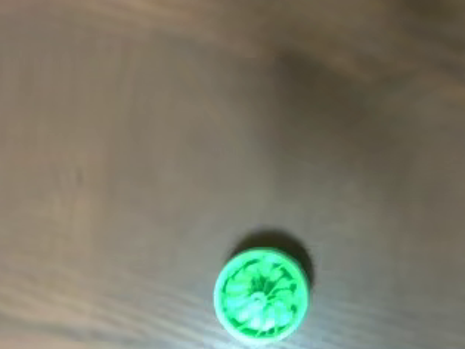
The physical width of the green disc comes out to 5.1 cm.
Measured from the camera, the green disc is 26.2 cm away.
